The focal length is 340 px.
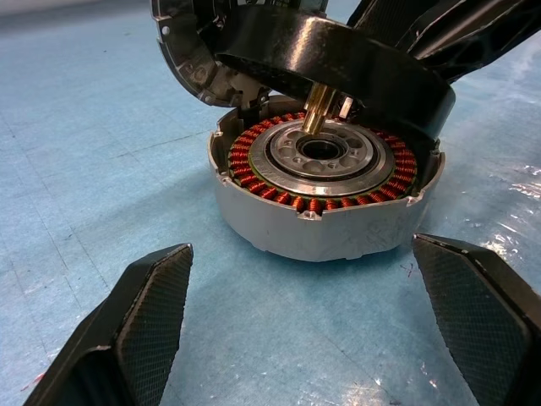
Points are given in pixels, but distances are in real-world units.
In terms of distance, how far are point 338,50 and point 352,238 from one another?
5.7 centimetres

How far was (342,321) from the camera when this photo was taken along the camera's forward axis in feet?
0.36

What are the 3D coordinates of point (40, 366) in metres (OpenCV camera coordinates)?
(-0.073, 0.051, 0.104)

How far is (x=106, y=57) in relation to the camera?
29.8cm

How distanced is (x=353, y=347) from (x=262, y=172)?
6.9cm

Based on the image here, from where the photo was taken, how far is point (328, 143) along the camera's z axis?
0.467 feet

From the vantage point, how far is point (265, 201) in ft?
0.35

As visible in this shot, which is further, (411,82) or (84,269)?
(84,269)

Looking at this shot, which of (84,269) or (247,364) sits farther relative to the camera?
(84,269)

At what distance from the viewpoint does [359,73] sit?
3.32 inches

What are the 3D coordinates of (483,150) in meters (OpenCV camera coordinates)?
(0.116, -0.030, 0.183)

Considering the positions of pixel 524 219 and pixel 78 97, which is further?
pixel 78 97

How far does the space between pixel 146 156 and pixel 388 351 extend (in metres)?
0.15

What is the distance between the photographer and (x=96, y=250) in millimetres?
137

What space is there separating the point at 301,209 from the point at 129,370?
0.07 meters

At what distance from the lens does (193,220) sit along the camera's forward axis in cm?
14.8

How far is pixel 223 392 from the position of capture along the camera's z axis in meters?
0.10

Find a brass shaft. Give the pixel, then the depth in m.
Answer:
(315, 110), 0.116 m
